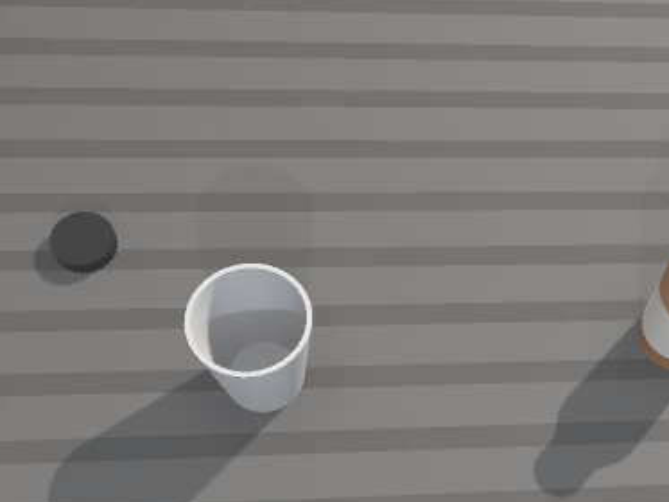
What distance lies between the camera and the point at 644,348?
2.158 ft

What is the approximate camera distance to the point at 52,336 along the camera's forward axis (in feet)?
2.25

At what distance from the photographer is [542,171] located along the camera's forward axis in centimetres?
72.9

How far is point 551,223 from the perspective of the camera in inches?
27.91

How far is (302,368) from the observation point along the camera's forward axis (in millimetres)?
621

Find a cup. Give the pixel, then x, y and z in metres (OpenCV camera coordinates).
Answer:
(251, 334), at (-0.049, 0.051, 0.663)

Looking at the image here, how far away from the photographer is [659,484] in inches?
24.40

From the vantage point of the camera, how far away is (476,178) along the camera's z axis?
28.66 inches
